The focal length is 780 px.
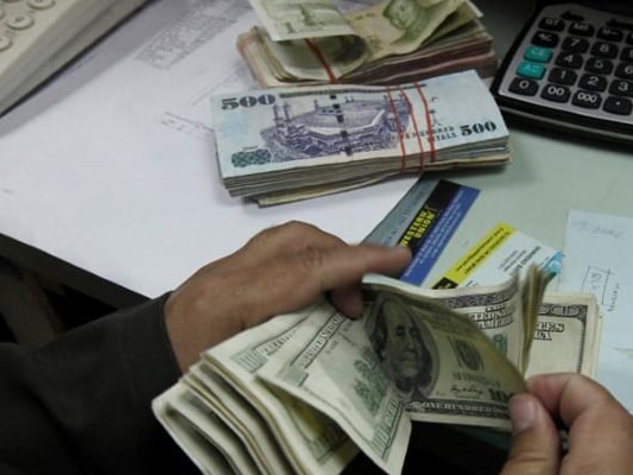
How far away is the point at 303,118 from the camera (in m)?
0.63

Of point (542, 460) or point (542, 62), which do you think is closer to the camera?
point (542, 460)

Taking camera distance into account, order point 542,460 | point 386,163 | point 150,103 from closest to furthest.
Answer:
point 542,460
point 386,163
point 150,103

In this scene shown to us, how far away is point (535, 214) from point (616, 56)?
162mm

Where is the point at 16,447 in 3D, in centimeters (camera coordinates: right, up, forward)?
(-19, -13, 49)

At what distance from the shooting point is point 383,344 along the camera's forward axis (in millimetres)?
498

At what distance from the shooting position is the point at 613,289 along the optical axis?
513mm

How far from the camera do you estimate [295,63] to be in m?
0.68

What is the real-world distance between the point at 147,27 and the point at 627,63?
465 mm

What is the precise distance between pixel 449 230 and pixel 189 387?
24 centimetres

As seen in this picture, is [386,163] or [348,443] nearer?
[348,443]

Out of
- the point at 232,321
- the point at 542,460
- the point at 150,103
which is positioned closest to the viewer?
the point at 542,460

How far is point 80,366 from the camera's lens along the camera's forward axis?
1.64 ft

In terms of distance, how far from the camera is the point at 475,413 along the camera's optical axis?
45 cm

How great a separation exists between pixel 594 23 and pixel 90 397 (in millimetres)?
499

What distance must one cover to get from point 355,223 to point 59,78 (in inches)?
14.1

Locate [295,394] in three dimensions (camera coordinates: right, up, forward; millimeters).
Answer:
(-11, -84, 416)

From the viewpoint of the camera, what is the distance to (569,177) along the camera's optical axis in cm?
60

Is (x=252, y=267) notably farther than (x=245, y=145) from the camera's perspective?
No

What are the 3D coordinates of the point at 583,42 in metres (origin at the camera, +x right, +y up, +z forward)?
(0.22, 0.16, 0.65)

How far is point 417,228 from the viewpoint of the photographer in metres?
0.57

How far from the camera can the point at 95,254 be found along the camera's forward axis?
58cm

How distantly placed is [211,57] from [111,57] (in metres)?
0.11
